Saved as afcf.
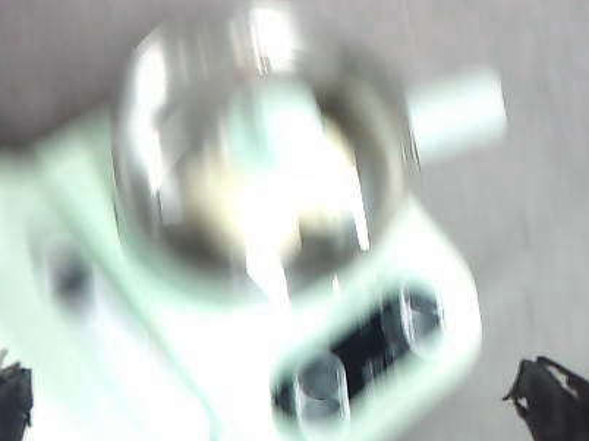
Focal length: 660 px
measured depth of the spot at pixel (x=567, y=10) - 590 millimetres.
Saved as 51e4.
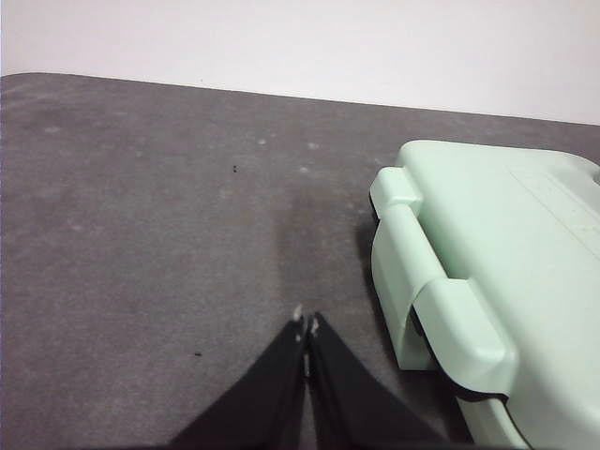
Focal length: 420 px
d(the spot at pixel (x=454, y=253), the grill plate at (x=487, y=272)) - 25 millimetres.
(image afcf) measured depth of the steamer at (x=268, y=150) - 298 millimetres.
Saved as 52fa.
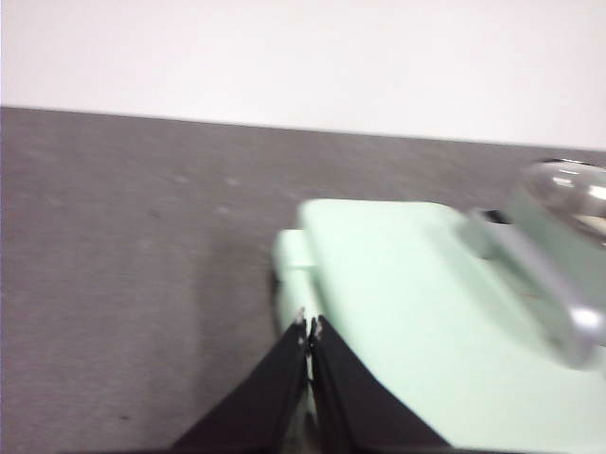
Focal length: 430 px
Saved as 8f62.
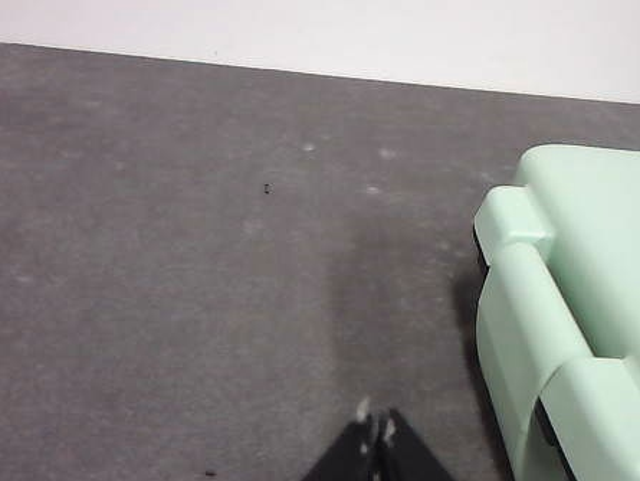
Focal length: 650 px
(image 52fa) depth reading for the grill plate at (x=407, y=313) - 290 millimetres.
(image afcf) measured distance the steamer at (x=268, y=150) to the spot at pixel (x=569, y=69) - 381 millimetres.
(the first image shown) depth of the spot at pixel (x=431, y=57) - 544 millimetres.
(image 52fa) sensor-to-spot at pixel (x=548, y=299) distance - 285 millimetres.
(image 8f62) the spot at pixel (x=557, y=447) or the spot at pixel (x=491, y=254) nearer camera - The spot at pixel (x=557, y=447).
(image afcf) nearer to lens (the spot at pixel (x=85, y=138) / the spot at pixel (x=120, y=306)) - The spot at pixel (x=120, y=306).
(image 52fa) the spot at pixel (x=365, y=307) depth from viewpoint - 289 millimetres.
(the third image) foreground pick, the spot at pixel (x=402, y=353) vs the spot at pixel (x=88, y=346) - The spot at pixel (x=402, y=353).
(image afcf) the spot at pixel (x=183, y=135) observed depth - 362 millimetres.
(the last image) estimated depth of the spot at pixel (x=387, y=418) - 273 millimetres.
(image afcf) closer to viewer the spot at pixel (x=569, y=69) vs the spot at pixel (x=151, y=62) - The spot at pixel (x=151, y=62).
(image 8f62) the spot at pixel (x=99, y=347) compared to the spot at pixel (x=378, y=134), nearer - The spot at pixel (x=99, y=347).
